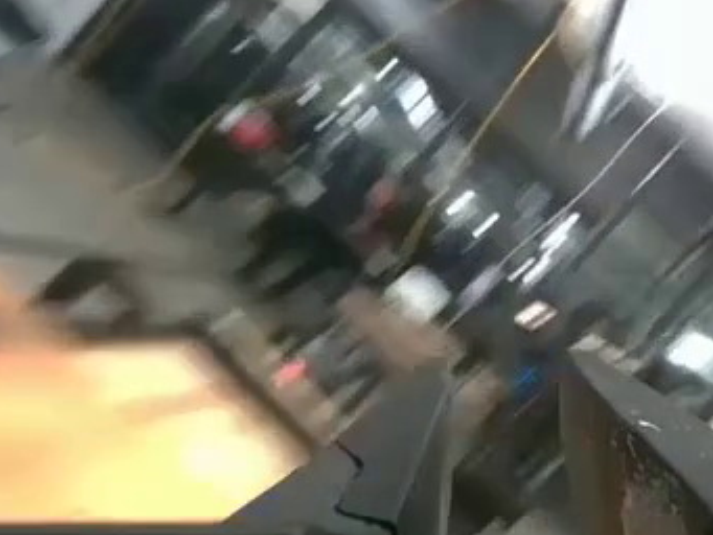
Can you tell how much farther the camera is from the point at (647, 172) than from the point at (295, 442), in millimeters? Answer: 3540 mm
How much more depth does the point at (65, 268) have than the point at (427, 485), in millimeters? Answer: 650 mm
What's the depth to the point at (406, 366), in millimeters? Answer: 2020 mm
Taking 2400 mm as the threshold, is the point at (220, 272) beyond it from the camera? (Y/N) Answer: Y
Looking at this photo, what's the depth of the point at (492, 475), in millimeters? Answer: 706 mm
